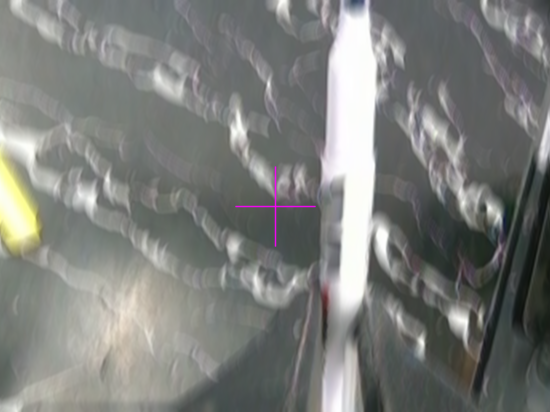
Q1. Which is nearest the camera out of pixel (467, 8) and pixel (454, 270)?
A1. Pixel (454, 270).

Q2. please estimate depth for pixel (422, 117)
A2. Approximately 381 mm.

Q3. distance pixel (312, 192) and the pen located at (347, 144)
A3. Approximately 214 mm.

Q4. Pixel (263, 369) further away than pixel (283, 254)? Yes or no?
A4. No.

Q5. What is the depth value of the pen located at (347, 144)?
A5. Approximately 111 mm.

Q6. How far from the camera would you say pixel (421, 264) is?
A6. Approximately 357 mm.

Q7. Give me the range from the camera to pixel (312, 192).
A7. Approximately 325 mm.

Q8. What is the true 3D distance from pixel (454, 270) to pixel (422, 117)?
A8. Approximately 96 mm.

